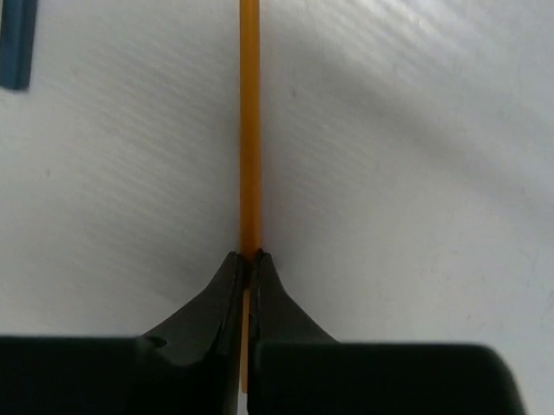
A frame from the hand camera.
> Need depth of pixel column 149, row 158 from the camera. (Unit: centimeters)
13.6
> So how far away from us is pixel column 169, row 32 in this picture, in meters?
0.122
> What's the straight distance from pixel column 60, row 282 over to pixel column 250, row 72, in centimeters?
10.1
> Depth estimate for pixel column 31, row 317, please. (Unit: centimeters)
16.0
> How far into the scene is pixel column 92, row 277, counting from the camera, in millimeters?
153
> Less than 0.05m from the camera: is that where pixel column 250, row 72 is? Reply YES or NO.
NO
